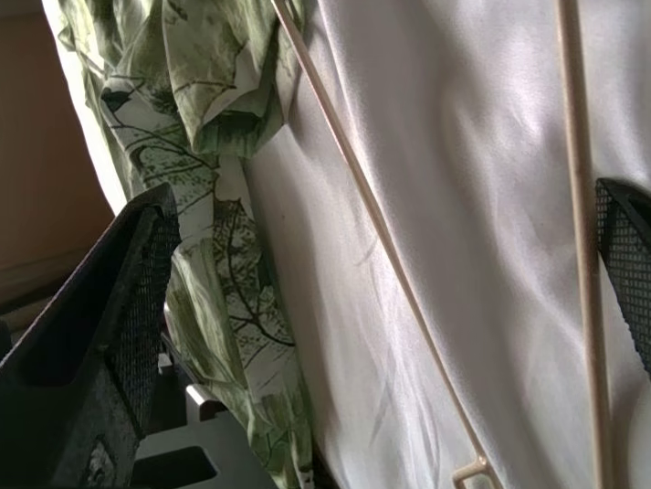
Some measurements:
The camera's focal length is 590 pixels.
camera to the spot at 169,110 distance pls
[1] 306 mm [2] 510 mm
[1]

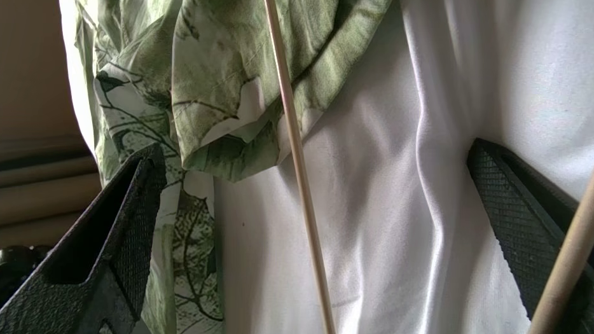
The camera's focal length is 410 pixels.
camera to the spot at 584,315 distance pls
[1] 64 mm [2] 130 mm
[1]

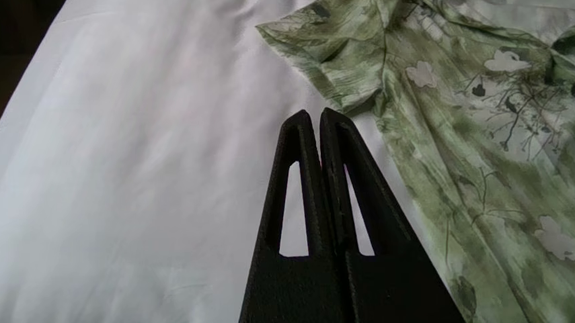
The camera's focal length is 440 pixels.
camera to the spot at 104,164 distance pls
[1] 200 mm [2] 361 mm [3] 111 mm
[2]

